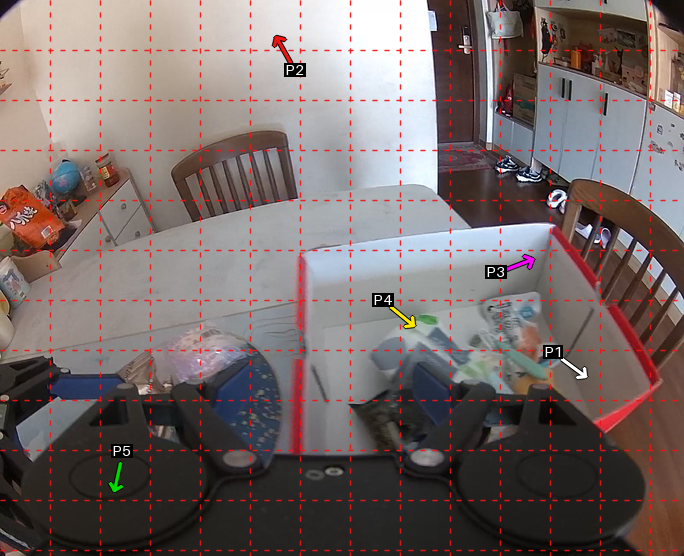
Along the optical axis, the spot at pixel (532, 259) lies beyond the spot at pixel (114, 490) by 27.5 cm.
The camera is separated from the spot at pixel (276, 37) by 83.7 cm.
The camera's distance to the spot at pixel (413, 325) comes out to 28.8 cm.
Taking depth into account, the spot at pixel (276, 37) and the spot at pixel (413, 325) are 110.5 cm apart.
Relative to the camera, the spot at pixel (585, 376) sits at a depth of 23.9 cm.
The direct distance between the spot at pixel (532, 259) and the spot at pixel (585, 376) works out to 14.4 cm.
